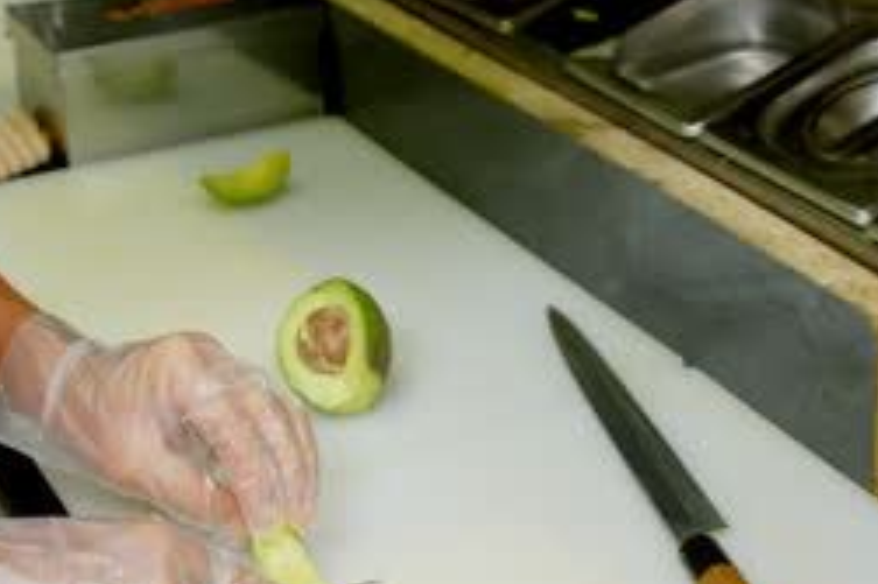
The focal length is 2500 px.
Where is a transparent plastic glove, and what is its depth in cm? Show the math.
Pixel: (159, 424)
Endpoints: (1, 368), (316, 480)
Size in the image = √((316 − 1)² + (480 − 368)²) = 334 px
Physical size ≈ 17.3 cm
Depth = focal length × physical size / size in the image = 2500 × 17.3 / 334 = 129.5 cm
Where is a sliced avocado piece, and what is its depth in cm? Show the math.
Pixel: (334, 347)
Endpoints: (327, 281), (348, 414)
Size in the image = √((348 − 327)² + (414 − 281)²) = 135 px
Physical size ≈ 7.4 cm
Depth = focal length × physical size / size in the image = 2500 × 7.4 / 135 = 137.0 cm
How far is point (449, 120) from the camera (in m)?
1.62
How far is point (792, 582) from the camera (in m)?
1.24
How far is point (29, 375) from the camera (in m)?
1.33
